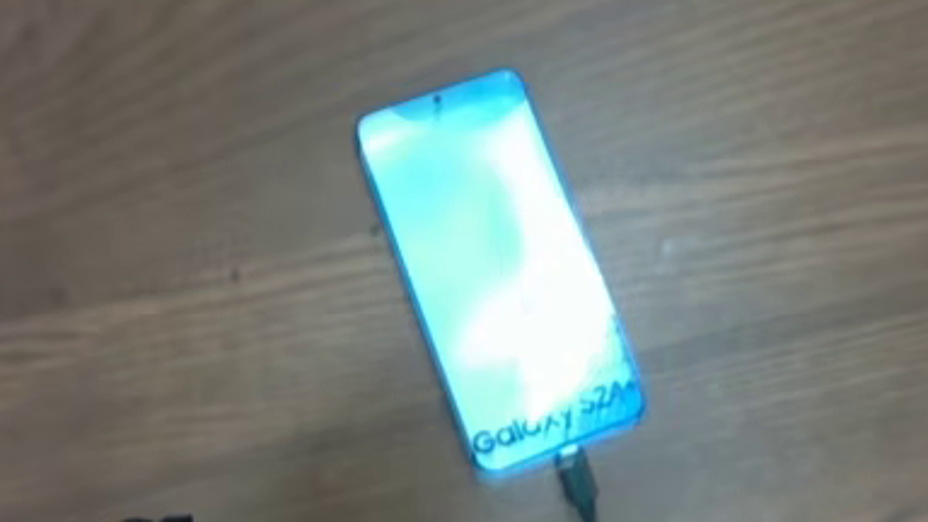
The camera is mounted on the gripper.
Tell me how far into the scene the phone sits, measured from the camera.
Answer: 32.1 cm.
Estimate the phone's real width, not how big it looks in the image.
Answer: 7.4 cm.
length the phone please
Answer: 15.5 cm.
